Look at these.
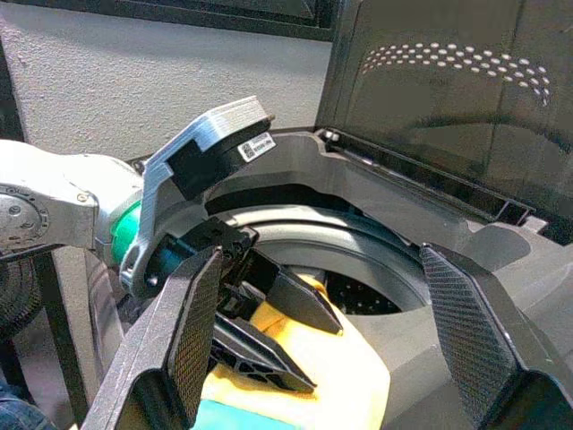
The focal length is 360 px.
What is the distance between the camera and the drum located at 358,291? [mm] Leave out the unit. 650
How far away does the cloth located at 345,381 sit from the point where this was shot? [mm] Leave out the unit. 181
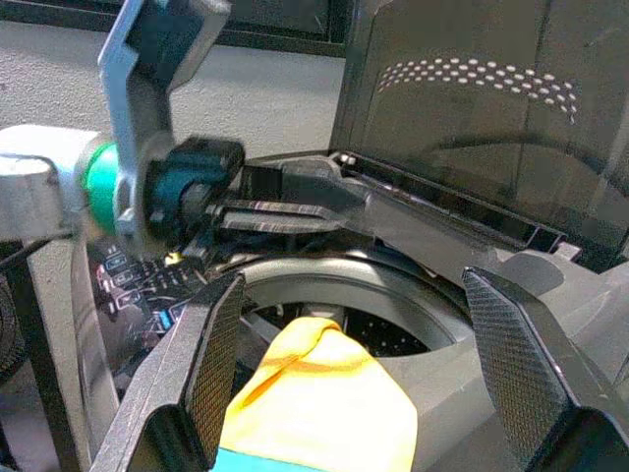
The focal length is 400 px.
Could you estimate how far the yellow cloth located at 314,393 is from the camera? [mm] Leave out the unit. 196
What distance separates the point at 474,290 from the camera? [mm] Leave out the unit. 107
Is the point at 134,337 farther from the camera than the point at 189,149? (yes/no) yes
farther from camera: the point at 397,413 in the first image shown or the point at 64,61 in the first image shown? point at 64,61 in the first image shown
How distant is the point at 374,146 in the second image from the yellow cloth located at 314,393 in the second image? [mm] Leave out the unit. 454
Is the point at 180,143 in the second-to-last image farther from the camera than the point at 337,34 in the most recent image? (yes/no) no
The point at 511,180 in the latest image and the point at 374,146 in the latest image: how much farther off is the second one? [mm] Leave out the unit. 171
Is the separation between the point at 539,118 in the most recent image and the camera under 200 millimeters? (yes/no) no
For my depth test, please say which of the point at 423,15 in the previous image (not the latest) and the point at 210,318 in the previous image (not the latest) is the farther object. point at 423,15 in the previous image (not the latest)
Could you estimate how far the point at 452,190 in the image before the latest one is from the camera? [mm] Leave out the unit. 433
